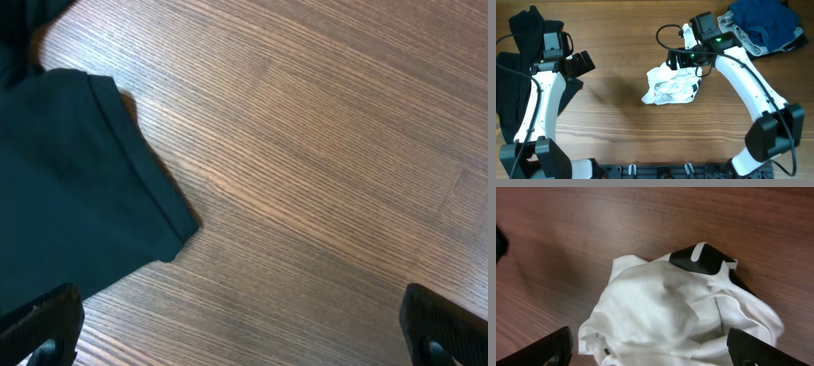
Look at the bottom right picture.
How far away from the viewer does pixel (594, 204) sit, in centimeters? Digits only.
26.6
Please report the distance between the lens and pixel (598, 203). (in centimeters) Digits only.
26.4
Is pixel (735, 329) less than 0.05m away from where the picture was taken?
No
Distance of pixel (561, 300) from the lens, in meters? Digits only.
0.305
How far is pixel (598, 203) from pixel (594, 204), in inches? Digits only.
0.3
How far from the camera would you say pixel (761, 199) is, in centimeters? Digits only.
19.7
